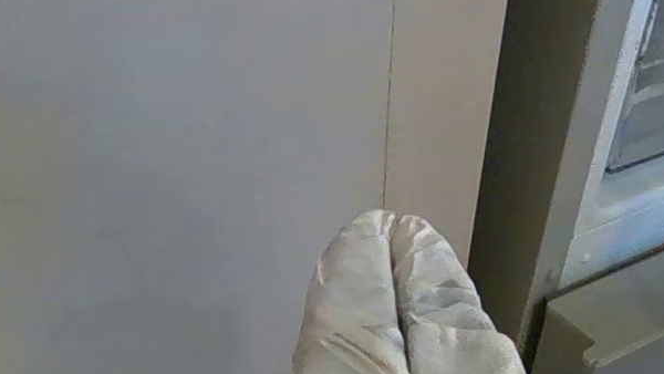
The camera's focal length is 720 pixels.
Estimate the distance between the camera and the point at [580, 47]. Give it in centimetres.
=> 40.6
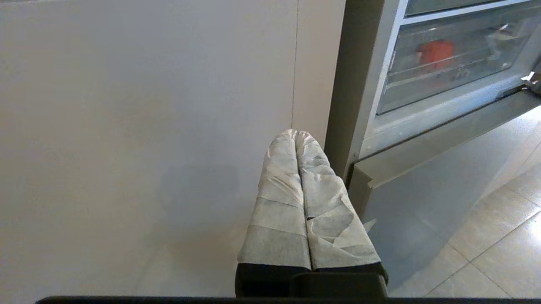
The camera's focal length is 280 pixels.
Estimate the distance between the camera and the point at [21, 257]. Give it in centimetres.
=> 25.7
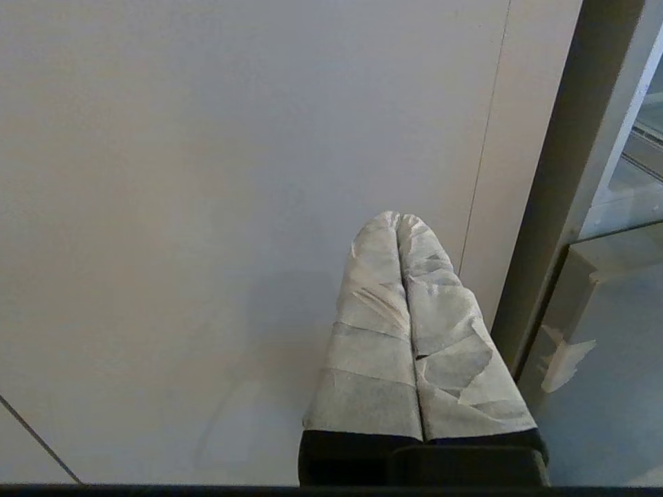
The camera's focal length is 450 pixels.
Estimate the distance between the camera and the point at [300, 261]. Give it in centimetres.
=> 38.5
